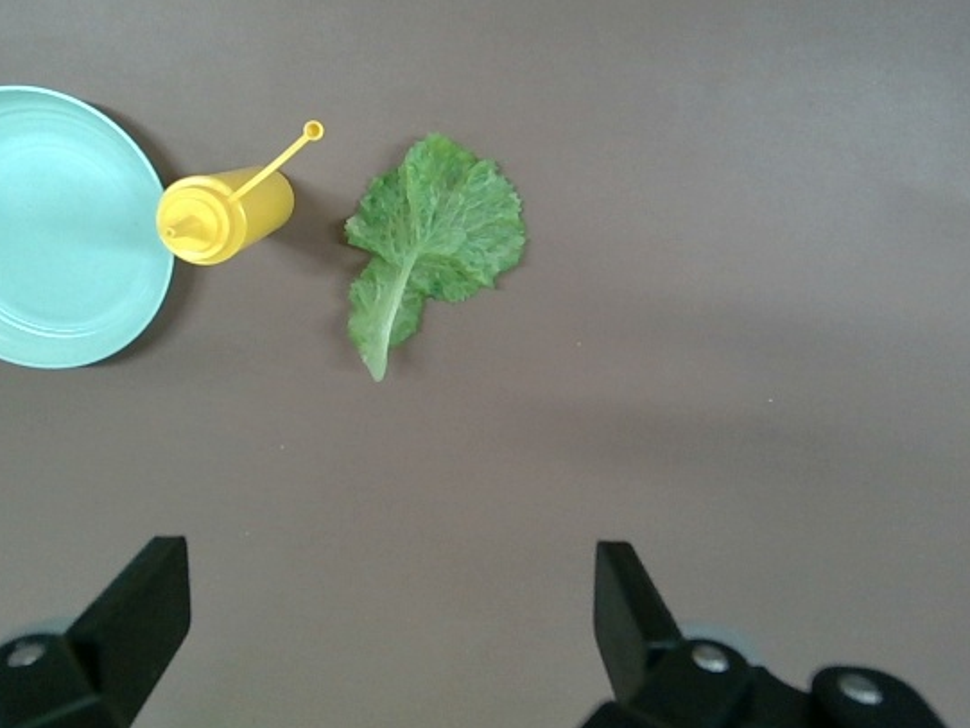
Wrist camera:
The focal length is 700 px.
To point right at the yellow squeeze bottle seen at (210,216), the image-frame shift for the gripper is up.
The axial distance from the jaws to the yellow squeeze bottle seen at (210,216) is 7.9in.
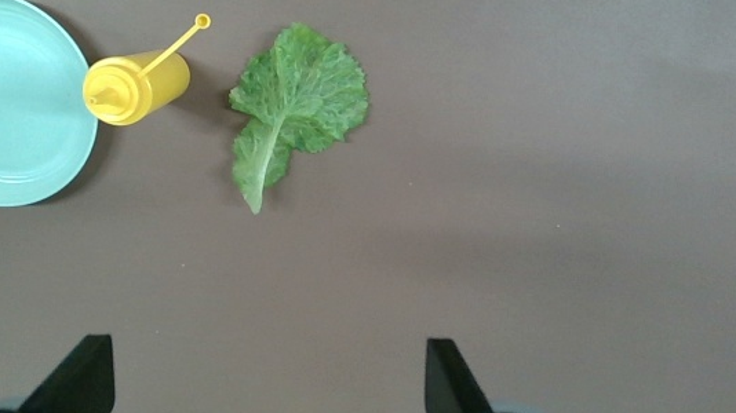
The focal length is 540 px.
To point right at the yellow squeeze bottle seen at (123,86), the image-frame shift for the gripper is up.
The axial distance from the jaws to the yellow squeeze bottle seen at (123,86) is 7.8in.
